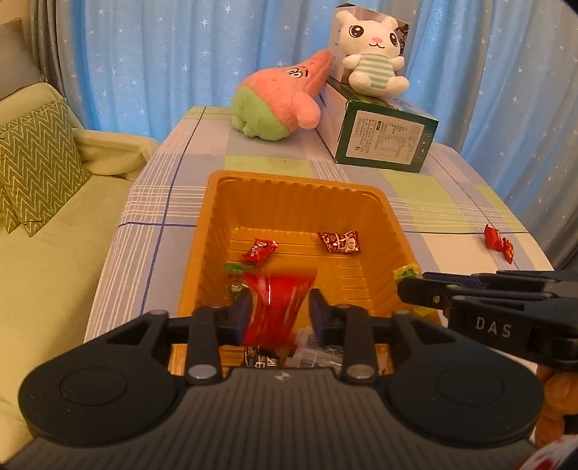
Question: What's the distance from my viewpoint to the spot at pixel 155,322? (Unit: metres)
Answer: Roughly 0.083 metres.

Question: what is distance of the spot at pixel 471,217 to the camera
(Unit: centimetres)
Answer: The camera is 44.6 centimetres from the spot at pixel 471,217.

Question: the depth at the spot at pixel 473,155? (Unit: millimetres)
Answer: I'd say 800 millimetres.

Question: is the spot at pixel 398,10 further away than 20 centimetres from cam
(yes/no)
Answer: yes

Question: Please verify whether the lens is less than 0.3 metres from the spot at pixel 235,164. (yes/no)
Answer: no

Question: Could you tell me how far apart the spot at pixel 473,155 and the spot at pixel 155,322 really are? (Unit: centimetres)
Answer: It's about 109.5 centimetres.

